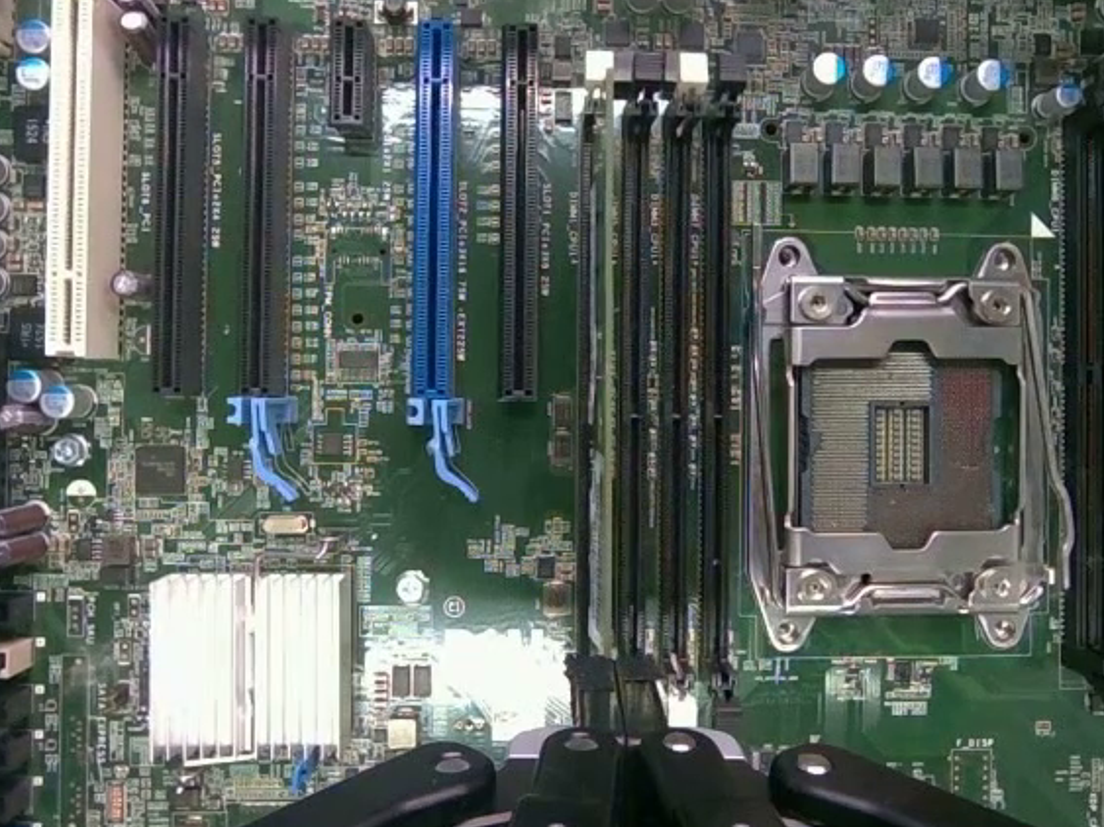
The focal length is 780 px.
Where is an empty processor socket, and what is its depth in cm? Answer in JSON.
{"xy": [906, 436], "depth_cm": 19.2}
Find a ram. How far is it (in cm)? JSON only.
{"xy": [608, 351], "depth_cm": 19.0}
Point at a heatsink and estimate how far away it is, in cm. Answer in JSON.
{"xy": [250, 661], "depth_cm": 17.9}
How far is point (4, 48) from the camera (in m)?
0.18
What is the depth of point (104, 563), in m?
0.18
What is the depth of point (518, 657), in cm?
19.0
